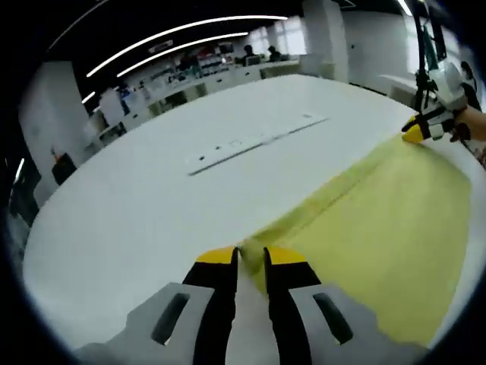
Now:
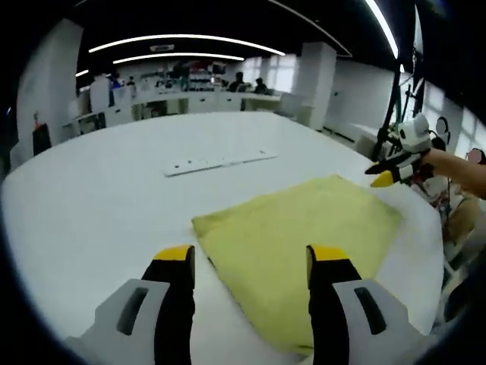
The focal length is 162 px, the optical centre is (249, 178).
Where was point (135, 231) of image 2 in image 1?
[160, 268]
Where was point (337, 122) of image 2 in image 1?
[361, 76]
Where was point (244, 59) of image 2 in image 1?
[249, 33]
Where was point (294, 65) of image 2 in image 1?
[300, 26]
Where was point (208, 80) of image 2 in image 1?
[220, 62]
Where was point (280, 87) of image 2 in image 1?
[294, 50]
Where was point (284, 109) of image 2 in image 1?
[306, 71]
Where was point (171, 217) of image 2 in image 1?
[205, 240]
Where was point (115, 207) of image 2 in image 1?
[133, 234]
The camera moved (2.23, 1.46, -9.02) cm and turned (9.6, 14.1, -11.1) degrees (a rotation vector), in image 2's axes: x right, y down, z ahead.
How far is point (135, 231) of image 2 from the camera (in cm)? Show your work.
Same point in image 1: (160, 268)
Lens distortion: too large to triangulate
Depth ≈ 17.6 cm
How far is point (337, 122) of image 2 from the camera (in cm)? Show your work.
Same point in image 1: (361, 76)
Lens distortion: too large to triangulate
Depth ≈ 426.3 cm
